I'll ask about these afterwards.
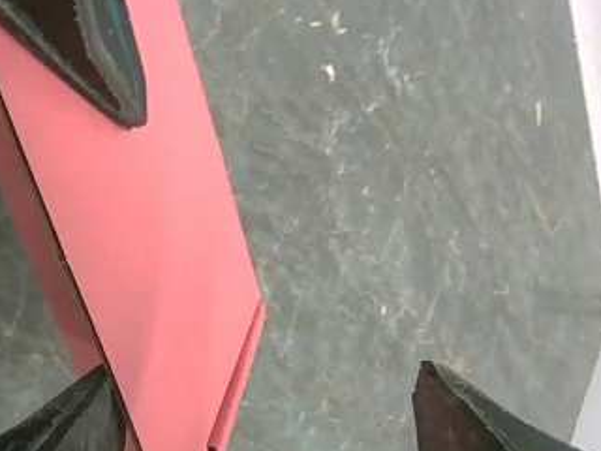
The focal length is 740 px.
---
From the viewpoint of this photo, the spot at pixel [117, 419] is 13.8 centimetres away.
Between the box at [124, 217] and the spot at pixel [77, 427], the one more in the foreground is the spot at pixel [77, 427].
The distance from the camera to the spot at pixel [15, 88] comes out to 11.9 centimetres.
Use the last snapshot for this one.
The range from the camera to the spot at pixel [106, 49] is 13.1 centimetres.
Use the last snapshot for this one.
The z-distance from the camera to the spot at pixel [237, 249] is 21.6 centimetres.
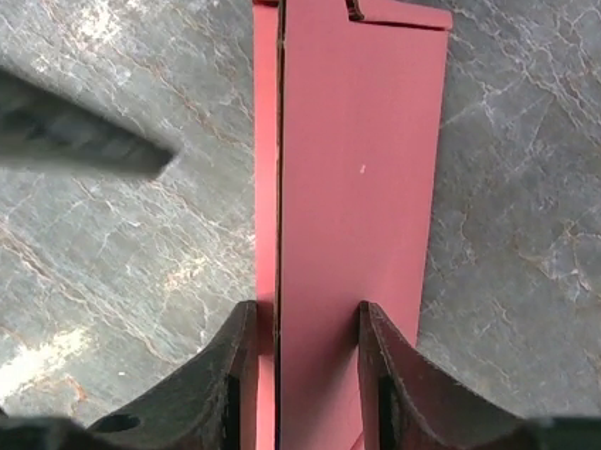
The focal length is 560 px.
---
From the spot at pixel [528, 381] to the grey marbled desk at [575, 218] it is 7.1 centimetres.
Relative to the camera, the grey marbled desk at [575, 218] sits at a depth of 20.0 centimetres.
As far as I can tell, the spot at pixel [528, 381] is 22.3 centimetres from the camera.
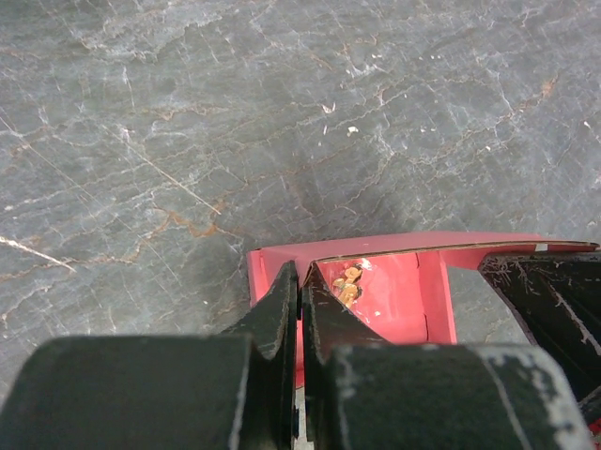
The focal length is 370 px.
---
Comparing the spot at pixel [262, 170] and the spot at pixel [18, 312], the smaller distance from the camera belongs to the spot at pixel [18, 312].
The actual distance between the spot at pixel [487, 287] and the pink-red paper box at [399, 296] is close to 8.3 centimetres.
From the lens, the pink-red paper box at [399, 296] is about 26.0 centimetres away.
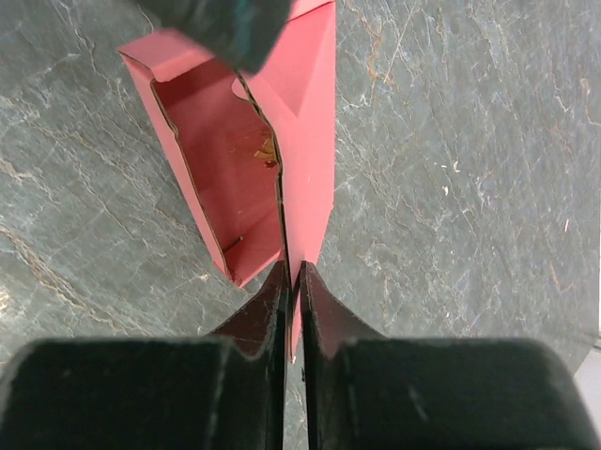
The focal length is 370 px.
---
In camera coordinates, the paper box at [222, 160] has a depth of 15.9 centimetres.
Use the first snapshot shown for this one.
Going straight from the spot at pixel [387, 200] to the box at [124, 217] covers 26.6 centimetres.
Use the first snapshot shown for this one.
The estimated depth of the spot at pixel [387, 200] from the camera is 40.1 centimetres.
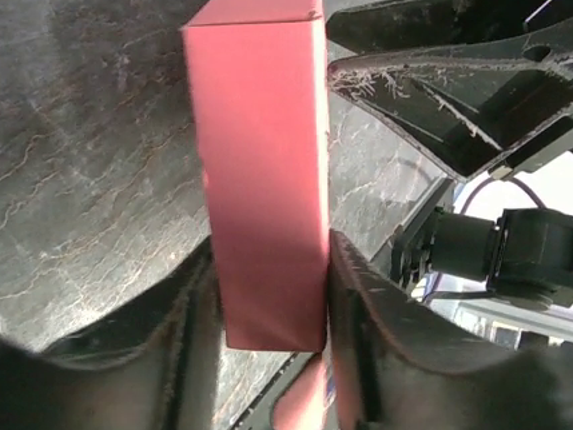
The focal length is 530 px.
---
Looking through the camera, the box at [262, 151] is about 10.3 centimetres away.
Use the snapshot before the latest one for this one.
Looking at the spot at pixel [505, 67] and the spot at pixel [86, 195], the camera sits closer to the spot at pixel [86, 195].
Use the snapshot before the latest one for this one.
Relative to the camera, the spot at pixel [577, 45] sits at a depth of 42.8 centimetres.
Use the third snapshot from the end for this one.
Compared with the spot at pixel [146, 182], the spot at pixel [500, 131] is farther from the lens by 10.2 centimetres.
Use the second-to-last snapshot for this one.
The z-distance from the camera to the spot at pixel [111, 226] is 18.5 centimetres.
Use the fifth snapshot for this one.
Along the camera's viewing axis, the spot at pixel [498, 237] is 49.4 centimetres out.
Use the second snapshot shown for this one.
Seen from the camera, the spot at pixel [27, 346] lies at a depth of 24.0 centimetres.
